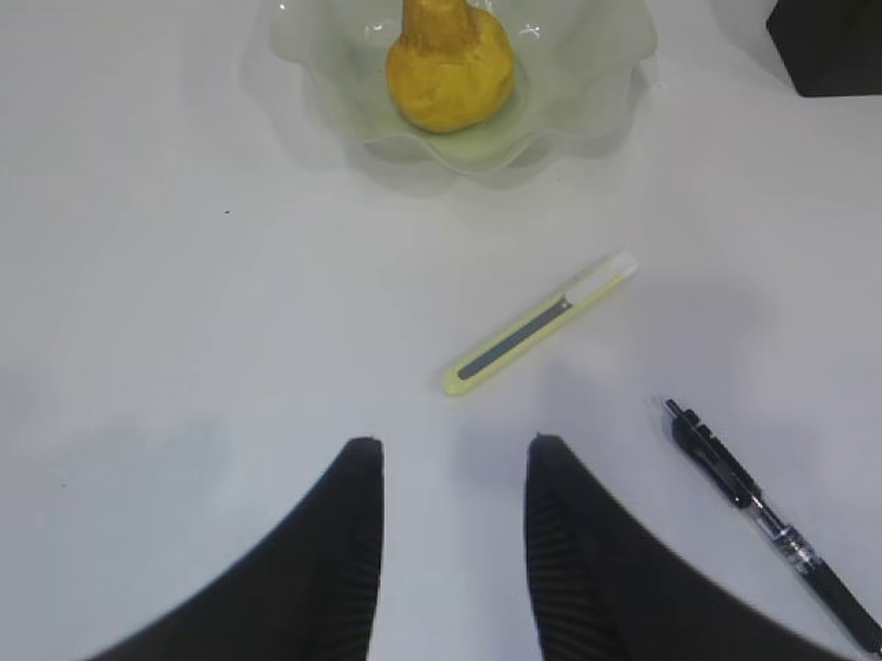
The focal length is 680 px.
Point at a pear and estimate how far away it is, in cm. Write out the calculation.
Position in the image: (451, 58)
Opposite edges: (386, 66), (514, 66)
Span in pixels = 514 - 386 = 128 px
Physical span: about 7.3 cm
Distance from the camera = focal length * physical span / span in pixels = 680 * 7.3 / 128 = 38.8 cm
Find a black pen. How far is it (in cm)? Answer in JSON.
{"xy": [693, 437], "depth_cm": 32.7}
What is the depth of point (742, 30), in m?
0.473
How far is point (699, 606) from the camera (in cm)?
7.0
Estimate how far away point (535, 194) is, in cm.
40.1
